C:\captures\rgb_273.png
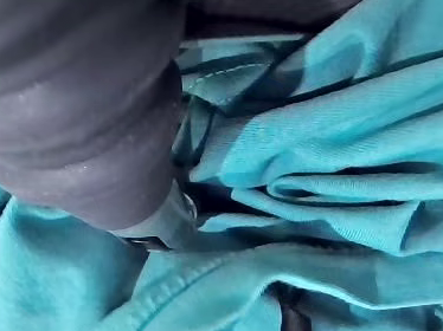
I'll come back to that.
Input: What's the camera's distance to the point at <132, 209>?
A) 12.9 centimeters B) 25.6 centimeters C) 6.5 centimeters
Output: C
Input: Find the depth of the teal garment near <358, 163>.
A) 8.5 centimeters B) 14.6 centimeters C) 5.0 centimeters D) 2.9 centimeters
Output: A
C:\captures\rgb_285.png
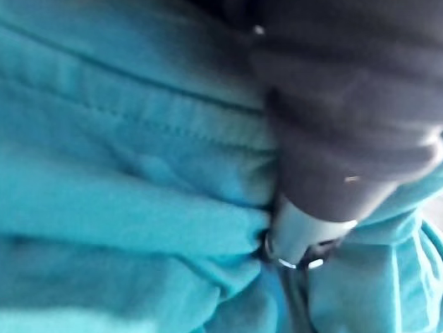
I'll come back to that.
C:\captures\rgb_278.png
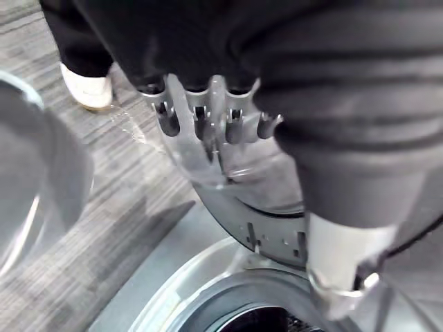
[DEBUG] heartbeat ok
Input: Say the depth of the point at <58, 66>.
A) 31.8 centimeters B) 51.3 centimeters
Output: B
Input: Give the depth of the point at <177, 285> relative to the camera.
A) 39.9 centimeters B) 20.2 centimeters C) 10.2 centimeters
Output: A
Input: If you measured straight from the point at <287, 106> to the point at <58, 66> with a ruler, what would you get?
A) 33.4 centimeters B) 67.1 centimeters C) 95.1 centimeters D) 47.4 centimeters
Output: B
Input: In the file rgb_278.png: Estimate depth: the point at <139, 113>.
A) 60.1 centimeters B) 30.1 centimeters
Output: A
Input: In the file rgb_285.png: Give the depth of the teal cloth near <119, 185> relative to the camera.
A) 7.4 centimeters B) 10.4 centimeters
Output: A
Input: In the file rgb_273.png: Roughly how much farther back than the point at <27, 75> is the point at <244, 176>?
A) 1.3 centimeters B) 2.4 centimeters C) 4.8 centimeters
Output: C
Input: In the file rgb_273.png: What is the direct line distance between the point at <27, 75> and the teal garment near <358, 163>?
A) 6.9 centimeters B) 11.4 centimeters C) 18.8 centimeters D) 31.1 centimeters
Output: A
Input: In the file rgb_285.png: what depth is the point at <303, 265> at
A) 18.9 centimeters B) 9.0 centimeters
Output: B
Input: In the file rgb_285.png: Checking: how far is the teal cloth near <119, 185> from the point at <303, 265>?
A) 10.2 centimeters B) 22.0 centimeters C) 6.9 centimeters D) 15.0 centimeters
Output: C
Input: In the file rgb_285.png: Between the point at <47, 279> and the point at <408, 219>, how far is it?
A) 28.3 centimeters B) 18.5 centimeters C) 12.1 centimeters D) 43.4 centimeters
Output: C
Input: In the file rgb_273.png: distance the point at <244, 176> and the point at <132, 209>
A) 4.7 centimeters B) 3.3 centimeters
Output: B
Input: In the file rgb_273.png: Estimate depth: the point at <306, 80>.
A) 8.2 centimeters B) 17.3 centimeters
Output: A
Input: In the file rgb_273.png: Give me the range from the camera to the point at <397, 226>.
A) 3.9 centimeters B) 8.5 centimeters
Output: B
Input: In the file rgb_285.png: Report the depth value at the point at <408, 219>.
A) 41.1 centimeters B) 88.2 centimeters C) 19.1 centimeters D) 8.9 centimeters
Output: D
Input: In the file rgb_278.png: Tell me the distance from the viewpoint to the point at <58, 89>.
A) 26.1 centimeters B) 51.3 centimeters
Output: B
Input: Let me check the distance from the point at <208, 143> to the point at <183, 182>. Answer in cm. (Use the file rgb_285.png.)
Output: 1.4 centimeters
